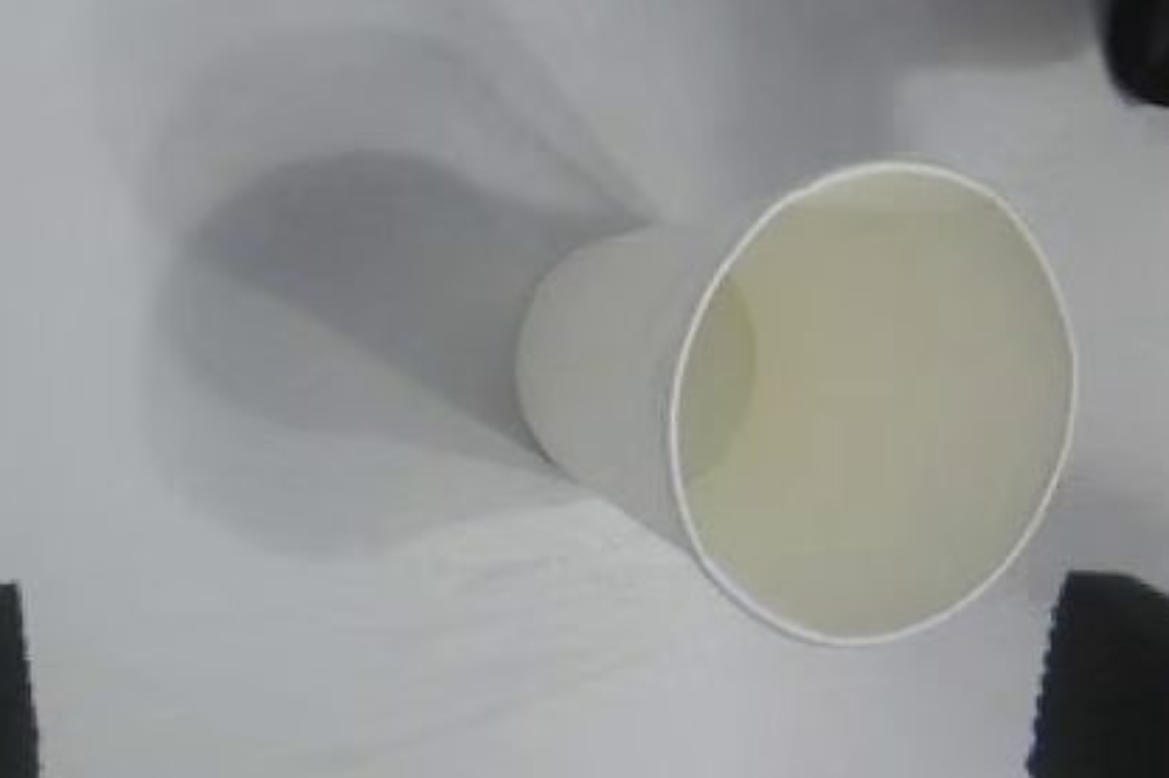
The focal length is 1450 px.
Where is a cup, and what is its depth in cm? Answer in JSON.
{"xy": [819, 383], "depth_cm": 27.2}
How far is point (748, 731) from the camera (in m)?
0.293
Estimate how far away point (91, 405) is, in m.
0.237
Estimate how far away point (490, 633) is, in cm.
26.9
